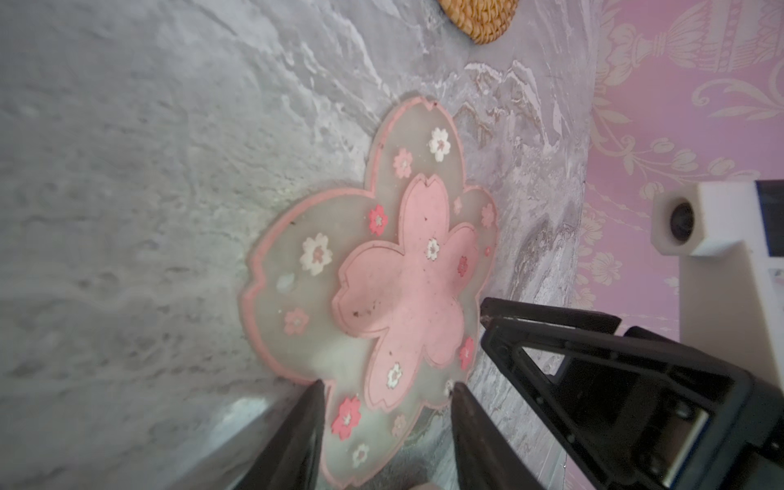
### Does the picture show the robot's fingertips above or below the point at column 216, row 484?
Above

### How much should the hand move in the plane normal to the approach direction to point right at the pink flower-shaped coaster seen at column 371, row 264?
Left 0.6 centimetres, up 3.2 centimetres

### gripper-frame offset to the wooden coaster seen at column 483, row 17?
Right 4.7 centimetres, up 11.7 centimetres, forward 9.9 centimetres

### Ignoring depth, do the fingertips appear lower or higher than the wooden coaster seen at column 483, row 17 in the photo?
Lower

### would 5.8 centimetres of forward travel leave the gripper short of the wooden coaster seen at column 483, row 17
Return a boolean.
True

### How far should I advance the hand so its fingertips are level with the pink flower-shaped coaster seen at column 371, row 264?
3.0 centimetres

